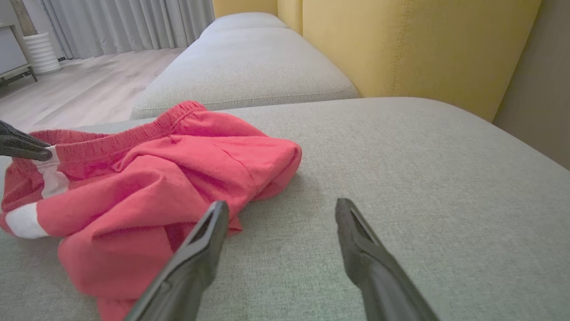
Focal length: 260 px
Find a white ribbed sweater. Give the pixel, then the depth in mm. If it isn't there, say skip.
skip
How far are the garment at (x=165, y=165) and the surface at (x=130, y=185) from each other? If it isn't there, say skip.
Approx. 24 mm.
